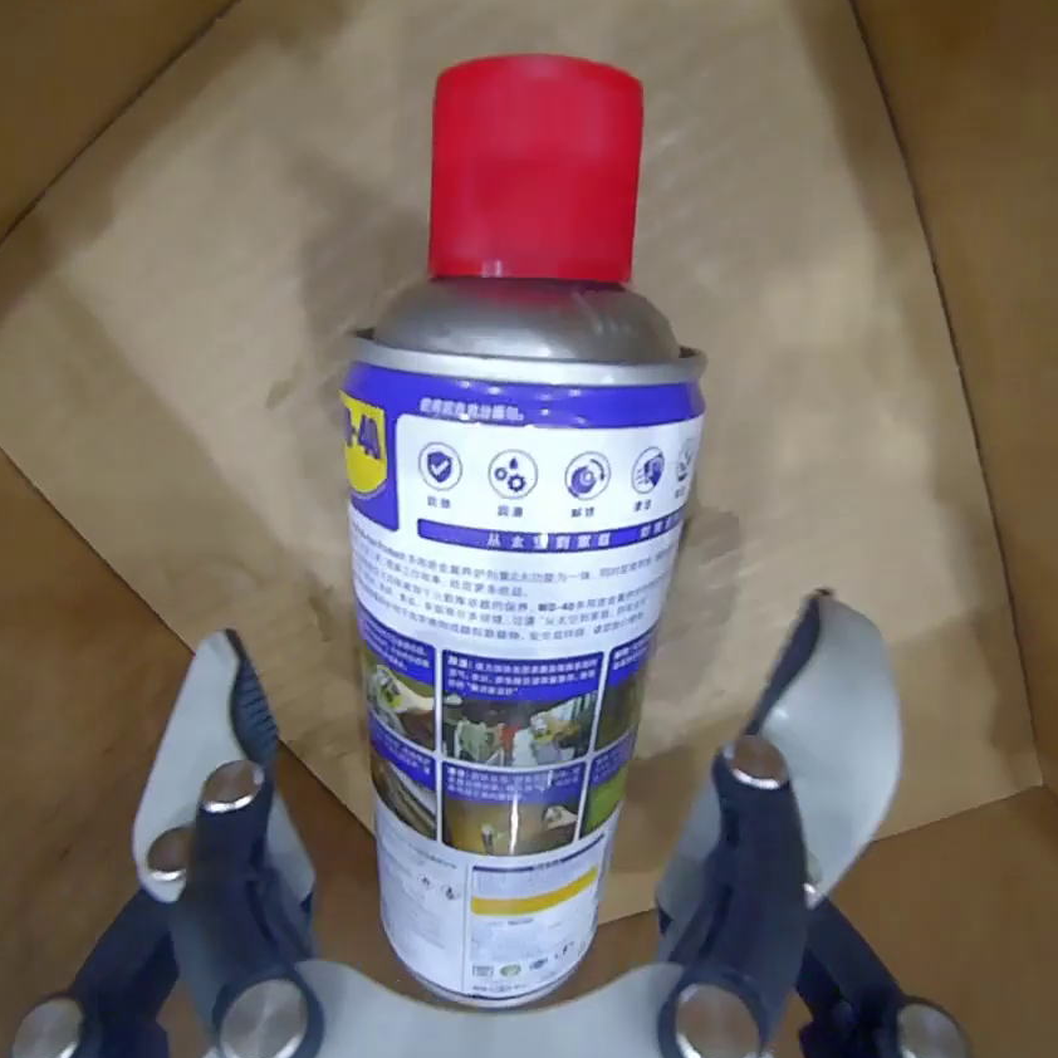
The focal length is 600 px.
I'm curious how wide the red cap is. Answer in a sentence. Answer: The width across the red cap works out to 3 cm.
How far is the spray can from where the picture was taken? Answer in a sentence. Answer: Looking through the camera, the spray can is about 7 cm away.
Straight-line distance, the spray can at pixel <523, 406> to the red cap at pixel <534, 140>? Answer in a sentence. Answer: Taking depth into account, the spray can at pixel <523, 406> and the red cap at pixel <534, 140> are 4 cm apart.
